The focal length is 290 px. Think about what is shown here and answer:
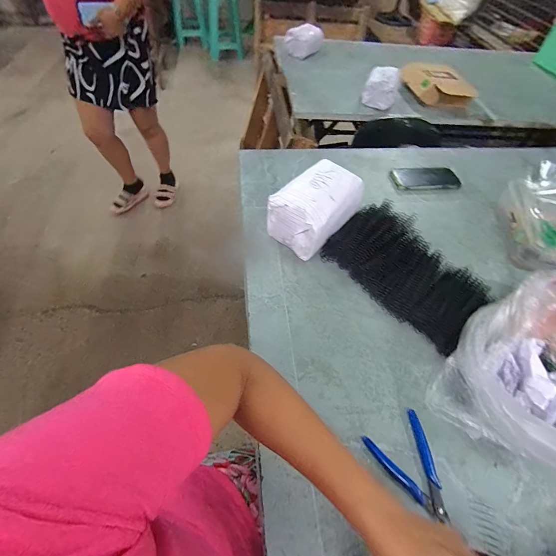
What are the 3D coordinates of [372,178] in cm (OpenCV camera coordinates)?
(23.8, -25.1, 72.5)

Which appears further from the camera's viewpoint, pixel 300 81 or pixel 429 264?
pixel 300 81

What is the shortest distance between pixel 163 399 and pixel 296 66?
5.868 feet

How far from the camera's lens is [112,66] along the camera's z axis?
128.8 centimetres

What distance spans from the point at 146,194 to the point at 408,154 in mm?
1699

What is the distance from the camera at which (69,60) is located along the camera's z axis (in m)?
1.323

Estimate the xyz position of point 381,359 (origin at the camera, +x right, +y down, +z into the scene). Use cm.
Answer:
(16.6, 13.0, 45.8)

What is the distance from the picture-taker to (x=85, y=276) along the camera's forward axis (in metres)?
1.602

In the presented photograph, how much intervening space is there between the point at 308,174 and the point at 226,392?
43.7 cm

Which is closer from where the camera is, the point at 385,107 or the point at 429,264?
the point at 429,264

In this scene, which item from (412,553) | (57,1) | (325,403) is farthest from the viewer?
(57,1)

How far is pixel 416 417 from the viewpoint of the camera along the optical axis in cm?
40.7

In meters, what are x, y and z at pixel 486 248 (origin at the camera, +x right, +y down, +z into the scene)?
(0.449, -0.063, 0.617)

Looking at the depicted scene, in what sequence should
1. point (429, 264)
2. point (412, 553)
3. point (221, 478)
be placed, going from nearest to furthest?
point (412, 553) < point (221, 478) < point (429, 264)

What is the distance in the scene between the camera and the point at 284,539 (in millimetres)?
331

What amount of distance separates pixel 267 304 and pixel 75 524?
390mm

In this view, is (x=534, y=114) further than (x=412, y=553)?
Yes

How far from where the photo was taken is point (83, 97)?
4.508ft

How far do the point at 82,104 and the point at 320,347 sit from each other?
67.29 inches

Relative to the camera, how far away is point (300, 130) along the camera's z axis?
139.6 cm

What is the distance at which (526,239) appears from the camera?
561mm

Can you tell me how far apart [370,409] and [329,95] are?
4.983 ft

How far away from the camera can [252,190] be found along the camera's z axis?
0.688m
